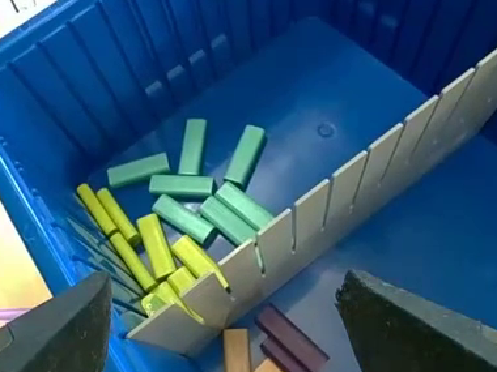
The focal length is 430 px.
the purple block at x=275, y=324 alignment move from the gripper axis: 7.0 centimeters to the right; 18.8 centimeters down
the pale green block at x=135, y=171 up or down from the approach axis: down
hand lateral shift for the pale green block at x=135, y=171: 8.0 centimeters to the left
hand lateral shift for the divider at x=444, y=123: 18.7 centimeters to the right
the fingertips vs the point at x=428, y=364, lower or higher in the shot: higher
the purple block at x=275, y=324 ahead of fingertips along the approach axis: 26.1 centimeters
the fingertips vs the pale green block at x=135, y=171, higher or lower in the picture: lower
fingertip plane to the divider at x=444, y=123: 24.3 centimeters
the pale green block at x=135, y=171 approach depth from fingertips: 40.0 centimeters
